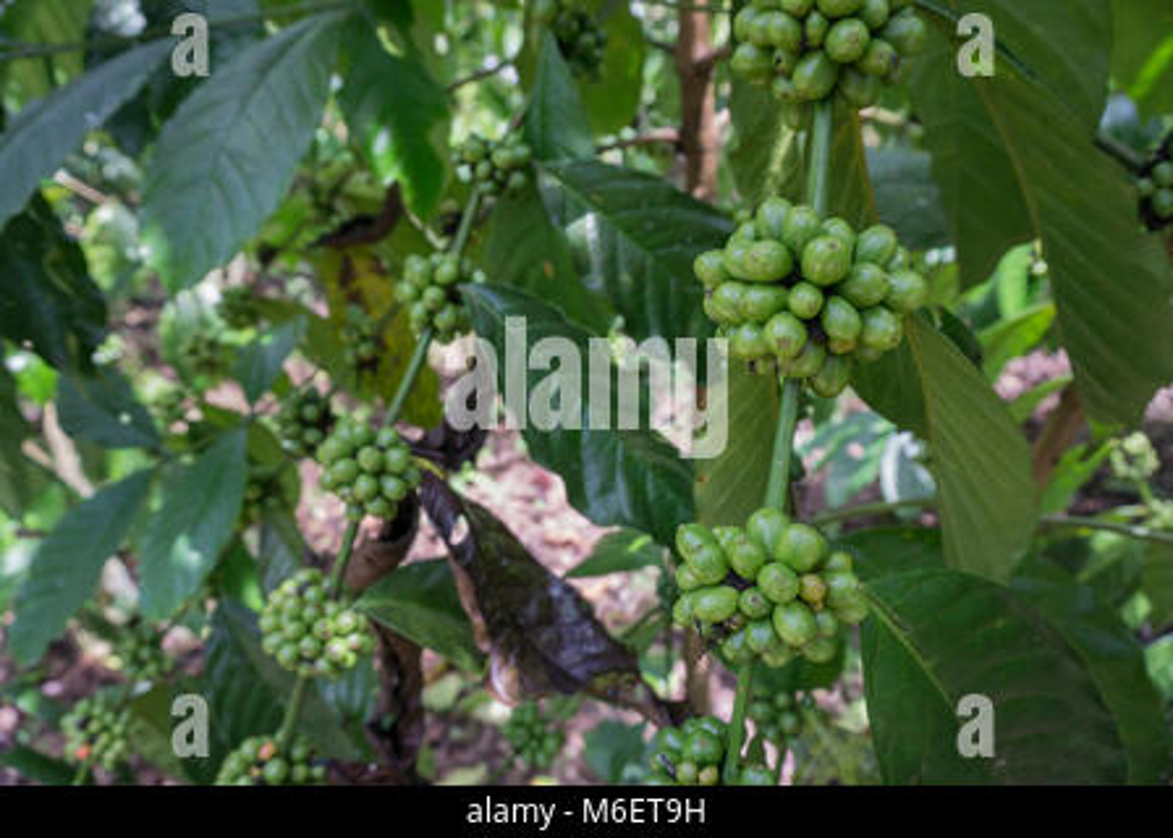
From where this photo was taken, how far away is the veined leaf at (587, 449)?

42.2 cm

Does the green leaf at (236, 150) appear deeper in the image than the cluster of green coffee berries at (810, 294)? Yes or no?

yes

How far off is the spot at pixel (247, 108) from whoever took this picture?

45.9 cm

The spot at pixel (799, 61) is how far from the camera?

32.7 cm

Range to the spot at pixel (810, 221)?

30.6 cm

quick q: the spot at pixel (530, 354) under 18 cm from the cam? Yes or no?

no

